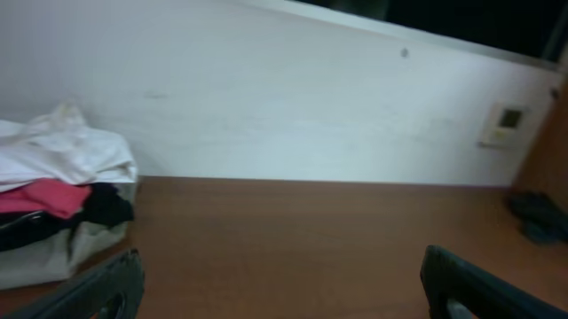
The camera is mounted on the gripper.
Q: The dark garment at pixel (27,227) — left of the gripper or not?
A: yes
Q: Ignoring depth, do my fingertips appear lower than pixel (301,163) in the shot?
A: Yes.
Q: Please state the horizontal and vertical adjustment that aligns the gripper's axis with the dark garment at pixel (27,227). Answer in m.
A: It's 0.306m left and 0.149m down.
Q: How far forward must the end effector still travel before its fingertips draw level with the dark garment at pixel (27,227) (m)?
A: Close to 0.197m.
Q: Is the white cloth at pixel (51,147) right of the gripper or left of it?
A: I'm going with left.
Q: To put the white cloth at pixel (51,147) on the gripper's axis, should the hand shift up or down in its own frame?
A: It's down.
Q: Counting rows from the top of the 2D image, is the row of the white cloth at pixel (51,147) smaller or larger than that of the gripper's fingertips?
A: The row number is smaller for the white cloth at pixel (51,147).
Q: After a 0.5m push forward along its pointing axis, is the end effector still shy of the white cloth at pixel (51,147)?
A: no
